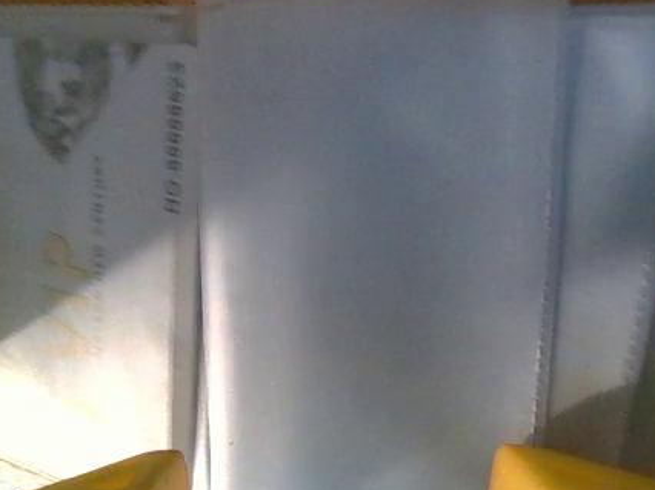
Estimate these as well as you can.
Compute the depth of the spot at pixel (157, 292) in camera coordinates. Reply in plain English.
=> Estimated at 10.8 centimetres.
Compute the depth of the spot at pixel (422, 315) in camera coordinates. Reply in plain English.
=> Estimated at 9.0 centimetres.
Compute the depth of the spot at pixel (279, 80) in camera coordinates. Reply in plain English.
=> Estimated at 9.2 centimetres.
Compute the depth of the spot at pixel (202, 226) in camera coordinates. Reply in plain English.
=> Estimated at 10.2 centimetres.
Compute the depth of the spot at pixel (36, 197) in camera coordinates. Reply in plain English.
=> Estimated at 11.5 centimetres.
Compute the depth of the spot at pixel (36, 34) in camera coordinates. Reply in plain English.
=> Estimated at 10.9 centimetres.
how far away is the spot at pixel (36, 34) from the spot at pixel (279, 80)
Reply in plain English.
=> 5.0 centimetres
